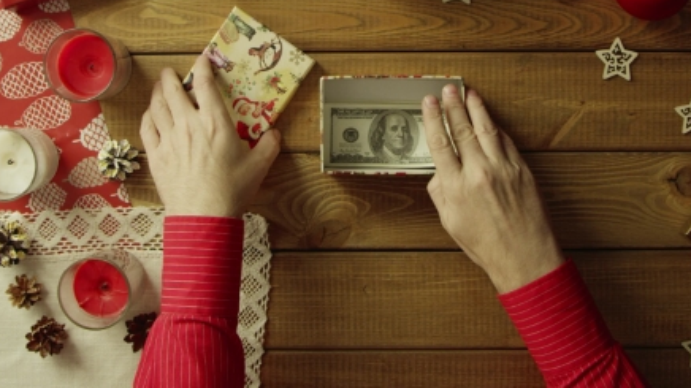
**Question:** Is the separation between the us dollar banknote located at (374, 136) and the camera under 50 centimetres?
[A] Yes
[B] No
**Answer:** B

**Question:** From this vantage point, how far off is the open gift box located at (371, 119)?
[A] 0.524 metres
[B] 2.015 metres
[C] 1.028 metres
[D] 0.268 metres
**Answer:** C

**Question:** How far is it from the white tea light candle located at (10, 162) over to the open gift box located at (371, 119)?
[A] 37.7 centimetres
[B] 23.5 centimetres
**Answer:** A

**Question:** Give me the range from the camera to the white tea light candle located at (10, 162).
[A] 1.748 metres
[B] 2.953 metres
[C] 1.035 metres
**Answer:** C

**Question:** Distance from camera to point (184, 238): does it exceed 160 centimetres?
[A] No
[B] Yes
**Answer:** A

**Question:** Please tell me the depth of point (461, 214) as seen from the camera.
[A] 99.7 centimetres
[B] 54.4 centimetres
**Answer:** A

